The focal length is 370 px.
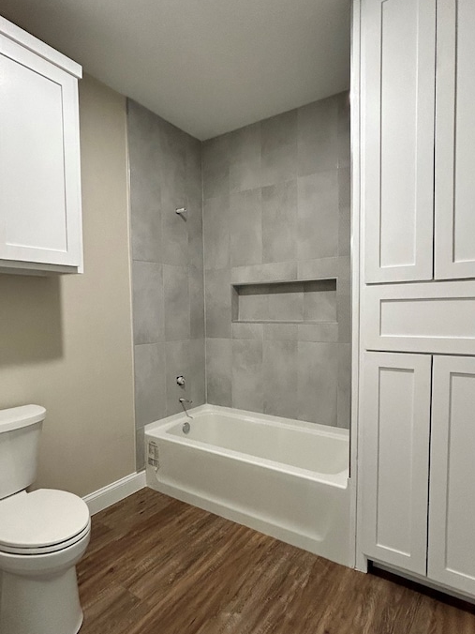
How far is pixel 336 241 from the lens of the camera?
2.42 meters

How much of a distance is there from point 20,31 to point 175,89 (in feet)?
3.22

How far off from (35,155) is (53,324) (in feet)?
2.73

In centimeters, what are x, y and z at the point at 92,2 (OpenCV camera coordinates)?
(-63, -137, 162)

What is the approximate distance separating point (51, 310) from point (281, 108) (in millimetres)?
1982

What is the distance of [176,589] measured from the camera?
60.3 inches

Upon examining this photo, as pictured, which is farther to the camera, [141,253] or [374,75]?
[141,253]

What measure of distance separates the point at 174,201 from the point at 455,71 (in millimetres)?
1824

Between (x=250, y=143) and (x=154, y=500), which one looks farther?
(x=250, y=143)

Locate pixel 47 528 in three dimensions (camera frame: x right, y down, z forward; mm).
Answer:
(-670, 744, 1246)

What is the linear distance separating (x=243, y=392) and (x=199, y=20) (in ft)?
7.36

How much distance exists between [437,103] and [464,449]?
4.35 feet

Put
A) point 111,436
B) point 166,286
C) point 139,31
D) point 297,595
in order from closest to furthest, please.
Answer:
point 297,595 → point 139,31 → point 111,436 → point 166,286

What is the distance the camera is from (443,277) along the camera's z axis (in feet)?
4.77

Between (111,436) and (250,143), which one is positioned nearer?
(111,436)

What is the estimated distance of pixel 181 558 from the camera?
1.73 meters

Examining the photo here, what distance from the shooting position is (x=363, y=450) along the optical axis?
1631 millimetres

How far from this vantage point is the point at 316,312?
8.33ft

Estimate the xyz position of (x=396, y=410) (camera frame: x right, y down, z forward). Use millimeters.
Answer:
(667, 393, 1556)

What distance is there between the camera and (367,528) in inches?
63.9

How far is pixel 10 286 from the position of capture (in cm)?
174

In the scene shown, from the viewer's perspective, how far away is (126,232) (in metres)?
2.36

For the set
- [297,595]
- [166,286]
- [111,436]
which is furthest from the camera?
[166,286]
